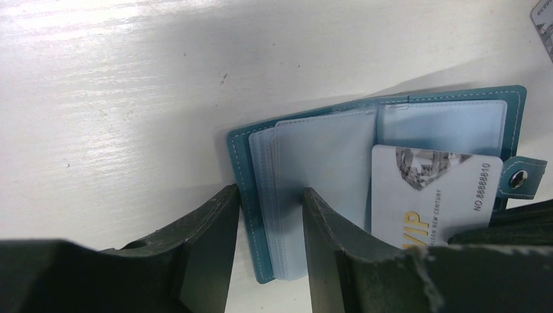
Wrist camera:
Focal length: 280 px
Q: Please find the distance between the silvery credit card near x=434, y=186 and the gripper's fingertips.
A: about 84 millimetres
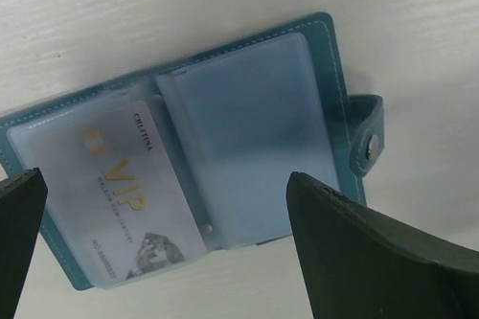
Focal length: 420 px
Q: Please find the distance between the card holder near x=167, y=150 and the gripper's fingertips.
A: about 35 millimetres
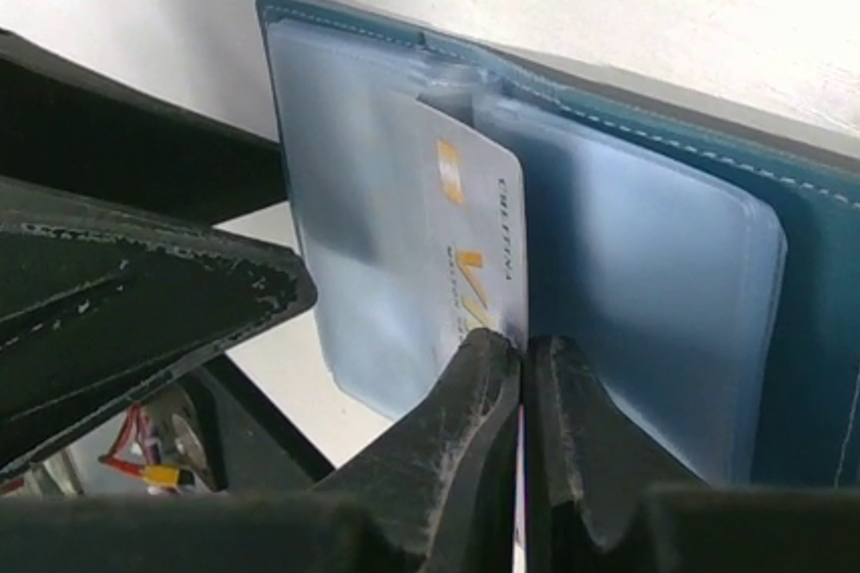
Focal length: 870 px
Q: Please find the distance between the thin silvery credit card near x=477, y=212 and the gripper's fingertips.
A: about 26 millimetres
